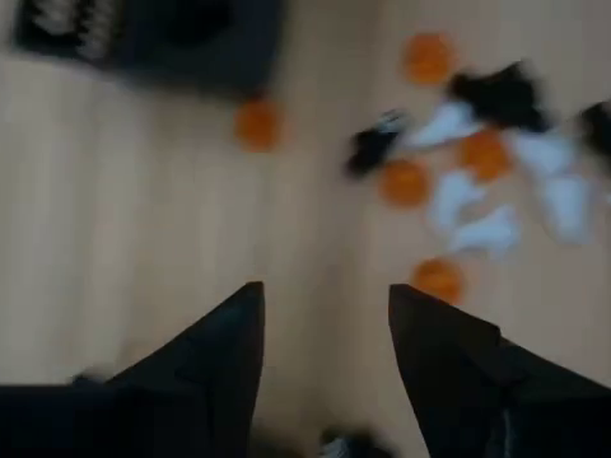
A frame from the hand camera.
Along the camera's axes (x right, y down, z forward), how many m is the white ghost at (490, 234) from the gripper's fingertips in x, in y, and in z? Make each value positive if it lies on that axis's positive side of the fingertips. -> (0.076, -0.018, 0.076)
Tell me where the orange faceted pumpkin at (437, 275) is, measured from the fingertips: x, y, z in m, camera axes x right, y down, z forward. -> (0.053, 0.000, 0.080)
